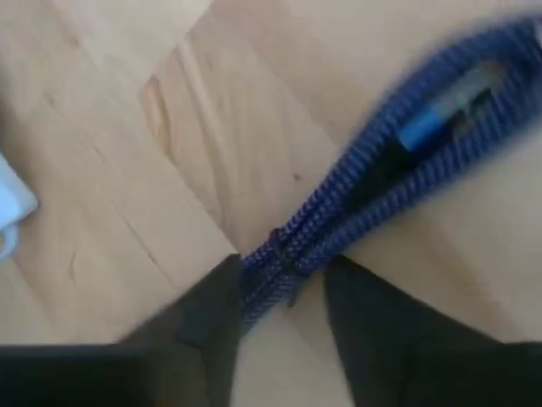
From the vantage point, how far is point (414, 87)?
0.240 feet

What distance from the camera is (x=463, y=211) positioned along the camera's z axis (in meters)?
0.08

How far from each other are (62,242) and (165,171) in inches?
2.09

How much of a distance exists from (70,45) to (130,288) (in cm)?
8.2

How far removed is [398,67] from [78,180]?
4.09 inches

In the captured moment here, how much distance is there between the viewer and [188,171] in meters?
0.11

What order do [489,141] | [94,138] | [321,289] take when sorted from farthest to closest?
[94,138]
[321,289]
[489,141]

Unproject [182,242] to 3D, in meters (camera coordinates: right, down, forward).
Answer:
(-0.027, 0.012, 0.109)

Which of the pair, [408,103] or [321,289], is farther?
[321,289]

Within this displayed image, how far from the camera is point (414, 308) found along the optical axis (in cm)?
7.4

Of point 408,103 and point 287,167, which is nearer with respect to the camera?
point 408,103

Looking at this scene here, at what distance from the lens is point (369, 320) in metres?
0.08

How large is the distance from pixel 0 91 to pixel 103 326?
0.310 ft

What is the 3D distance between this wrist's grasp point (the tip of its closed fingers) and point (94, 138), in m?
0.07

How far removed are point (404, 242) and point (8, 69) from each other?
14.5 centimetres

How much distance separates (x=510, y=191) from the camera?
0.260 ft

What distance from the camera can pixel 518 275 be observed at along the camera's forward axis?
3.18 inches

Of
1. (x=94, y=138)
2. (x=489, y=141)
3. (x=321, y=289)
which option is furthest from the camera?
(x=94, y=138)

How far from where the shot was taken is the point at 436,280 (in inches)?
3.37

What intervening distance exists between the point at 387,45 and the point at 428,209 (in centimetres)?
3.9

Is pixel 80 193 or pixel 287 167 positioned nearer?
pixel 287 167

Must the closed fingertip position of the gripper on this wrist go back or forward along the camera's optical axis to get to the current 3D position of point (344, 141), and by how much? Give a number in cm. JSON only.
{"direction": "back", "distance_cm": 1.8}

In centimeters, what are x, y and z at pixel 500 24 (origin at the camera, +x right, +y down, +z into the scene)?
(4.5, -3.5, 7.3)

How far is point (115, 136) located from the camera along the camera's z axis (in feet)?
0.37

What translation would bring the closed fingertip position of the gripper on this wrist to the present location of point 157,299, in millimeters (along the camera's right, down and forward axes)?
(-41, 11, 5)

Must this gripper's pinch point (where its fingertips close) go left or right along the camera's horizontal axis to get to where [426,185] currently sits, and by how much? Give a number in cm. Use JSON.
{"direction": "right", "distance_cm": 2.6}

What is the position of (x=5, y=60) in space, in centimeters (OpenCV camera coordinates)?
(-9.7, -5.2, 12.8)
